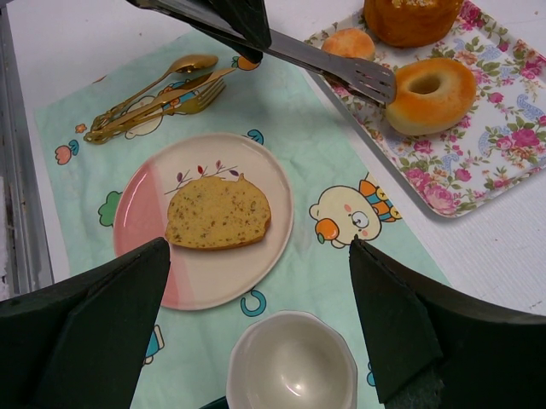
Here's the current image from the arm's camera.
- the doughnut camera distance: 33.8 cm
- the small bun @ 345,43 camera distance: 39.3 cm
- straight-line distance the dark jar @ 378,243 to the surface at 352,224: not in this picture
